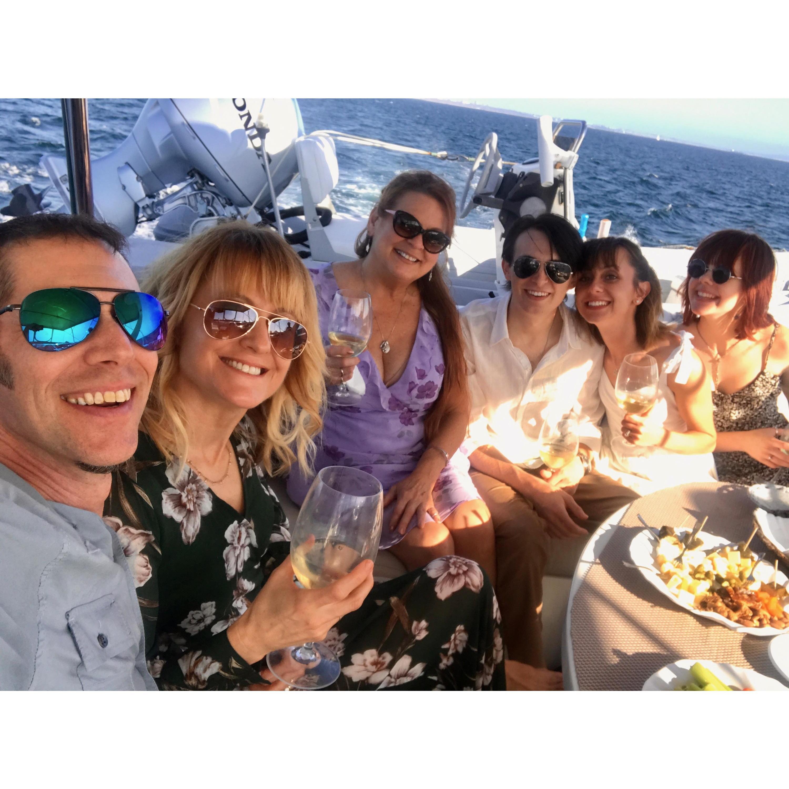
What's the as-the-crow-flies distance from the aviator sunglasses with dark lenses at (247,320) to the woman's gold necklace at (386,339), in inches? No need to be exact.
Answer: roughly 19 in
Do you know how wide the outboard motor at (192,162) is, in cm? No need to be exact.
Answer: roughly 42 cm
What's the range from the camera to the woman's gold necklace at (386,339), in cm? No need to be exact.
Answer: roughly 171 cm
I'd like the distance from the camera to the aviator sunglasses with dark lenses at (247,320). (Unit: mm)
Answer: roughly 1276 mm
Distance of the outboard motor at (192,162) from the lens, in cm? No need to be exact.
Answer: roughly 306 cm
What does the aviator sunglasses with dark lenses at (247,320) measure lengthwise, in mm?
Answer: roughly 167 mm
